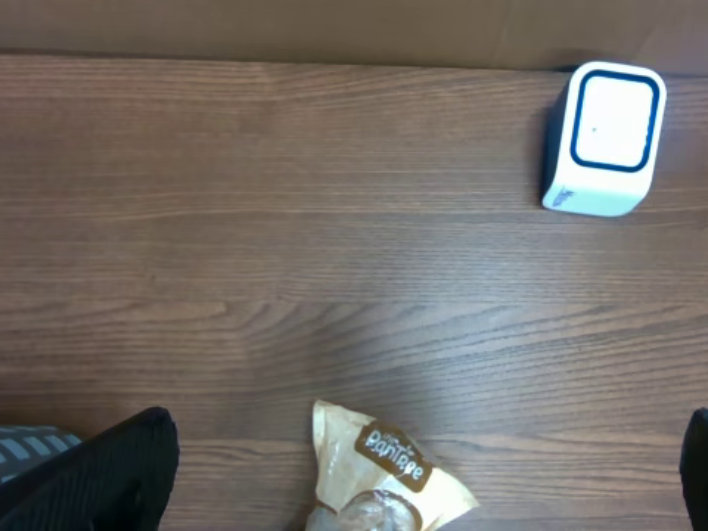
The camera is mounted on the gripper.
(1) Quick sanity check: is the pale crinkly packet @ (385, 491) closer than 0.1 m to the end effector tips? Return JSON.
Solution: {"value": false}
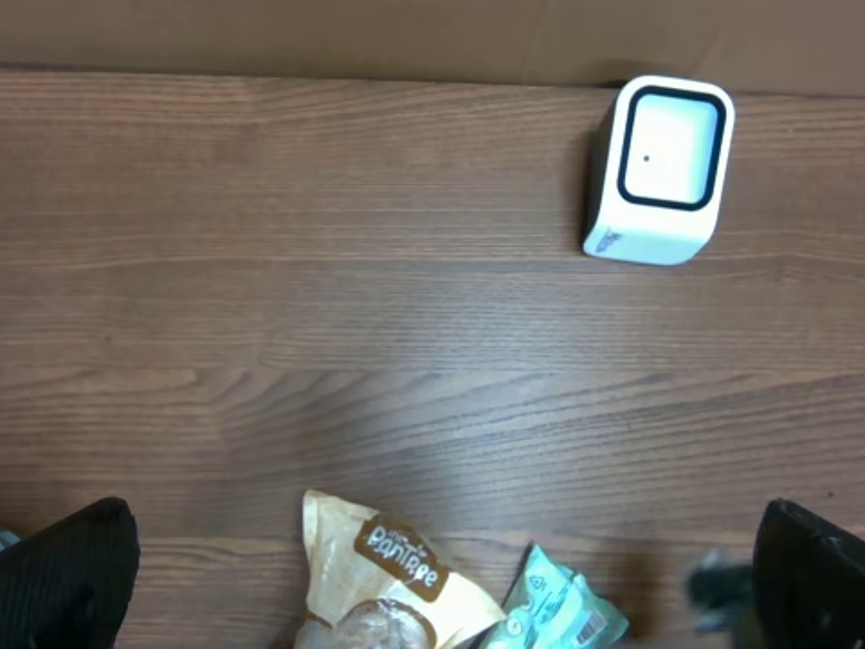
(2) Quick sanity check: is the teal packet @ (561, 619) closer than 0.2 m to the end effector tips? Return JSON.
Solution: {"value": false}
